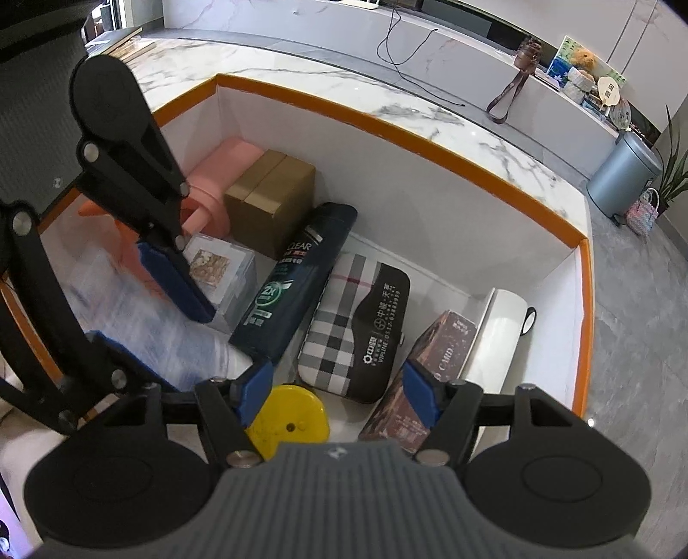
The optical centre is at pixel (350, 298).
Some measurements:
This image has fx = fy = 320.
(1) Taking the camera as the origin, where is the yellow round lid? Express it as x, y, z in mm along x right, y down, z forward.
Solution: [-29, 78, 189]
